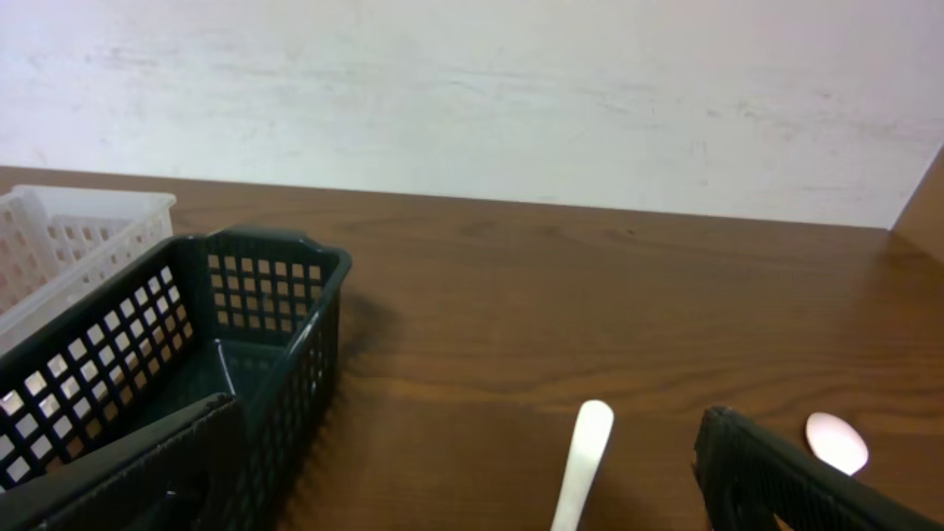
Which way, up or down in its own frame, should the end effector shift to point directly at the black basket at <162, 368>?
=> Down.
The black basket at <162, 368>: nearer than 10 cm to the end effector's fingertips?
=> No.
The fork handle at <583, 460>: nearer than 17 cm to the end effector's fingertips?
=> No.
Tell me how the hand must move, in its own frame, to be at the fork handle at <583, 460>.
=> Right: 6.9 cm, down: 15.8 cm and forward: 14.2 cm.
